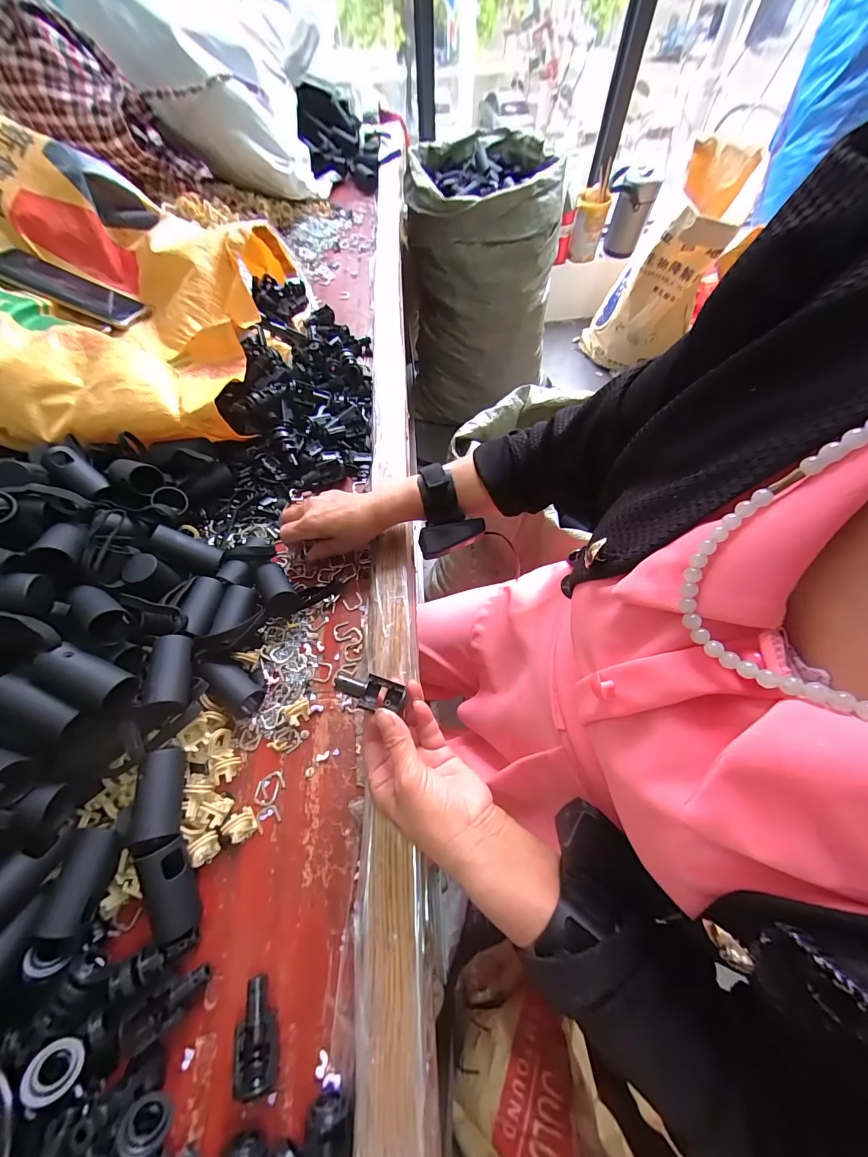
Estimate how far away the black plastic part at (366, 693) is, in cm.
29.2
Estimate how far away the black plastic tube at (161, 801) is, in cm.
29.5
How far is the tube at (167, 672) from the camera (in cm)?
32.7
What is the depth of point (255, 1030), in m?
0.247
